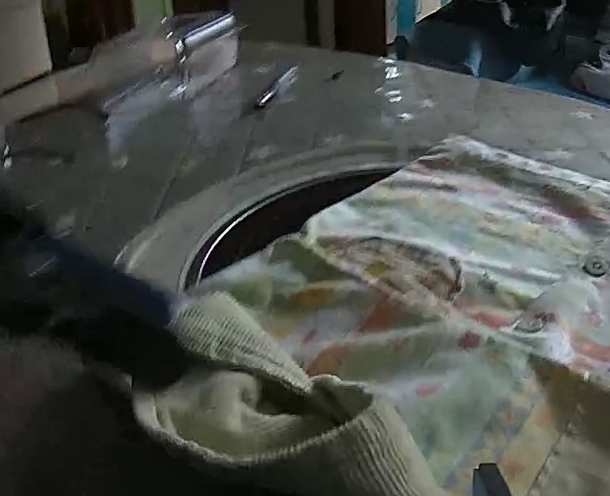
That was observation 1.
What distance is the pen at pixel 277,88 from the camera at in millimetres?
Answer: ~628 mm
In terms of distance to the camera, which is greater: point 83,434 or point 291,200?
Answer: point 291,200
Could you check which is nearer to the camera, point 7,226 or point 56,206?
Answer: point 7,226
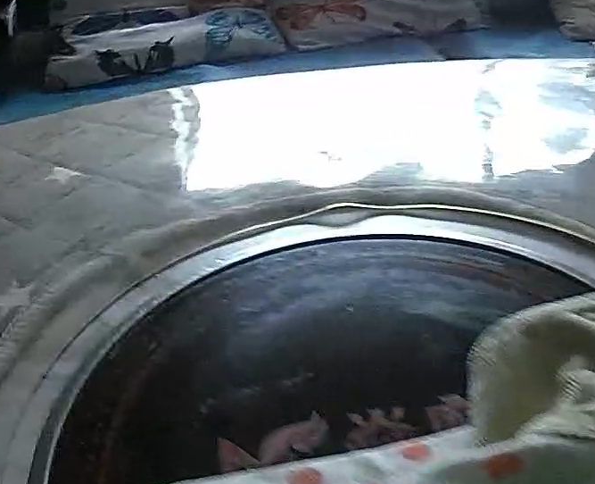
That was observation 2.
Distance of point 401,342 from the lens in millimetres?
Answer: ~239 mm
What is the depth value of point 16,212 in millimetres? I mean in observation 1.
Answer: ~176 mm
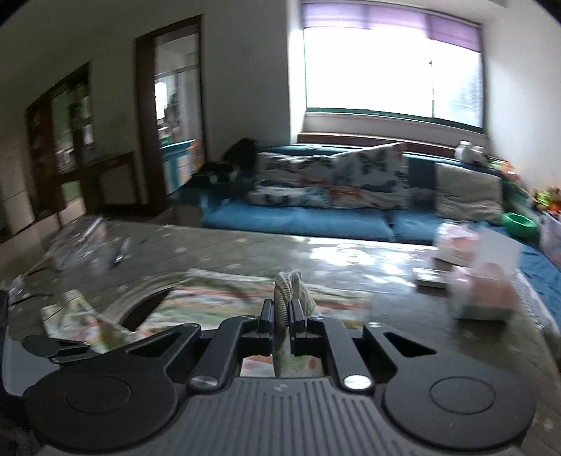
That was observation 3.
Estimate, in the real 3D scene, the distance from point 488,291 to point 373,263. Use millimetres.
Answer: ~246 mm
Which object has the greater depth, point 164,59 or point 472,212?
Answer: point 164,59
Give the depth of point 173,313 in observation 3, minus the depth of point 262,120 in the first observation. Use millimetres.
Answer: -164 mm
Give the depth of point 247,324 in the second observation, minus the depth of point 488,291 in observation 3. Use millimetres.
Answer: -55 mm
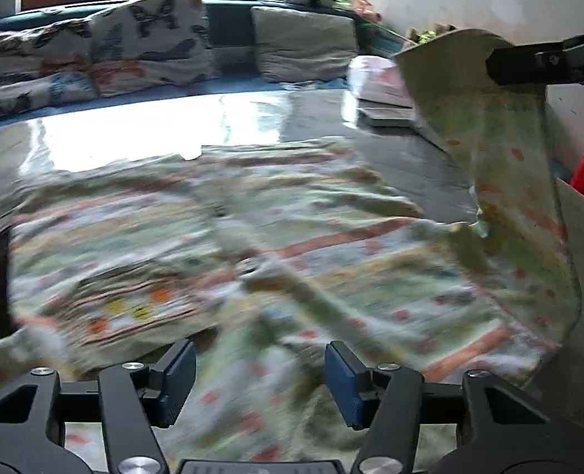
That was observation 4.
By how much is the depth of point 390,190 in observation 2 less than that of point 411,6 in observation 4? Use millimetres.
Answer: 1797 mm
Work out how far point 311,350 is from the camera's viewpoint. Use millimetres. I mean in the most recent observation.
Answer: ~209 mm
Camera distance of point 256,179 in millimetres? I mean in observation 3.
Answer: ~1969 mm
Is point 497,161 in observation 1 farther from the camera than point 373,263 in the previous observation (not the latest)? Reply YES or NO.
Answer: NO
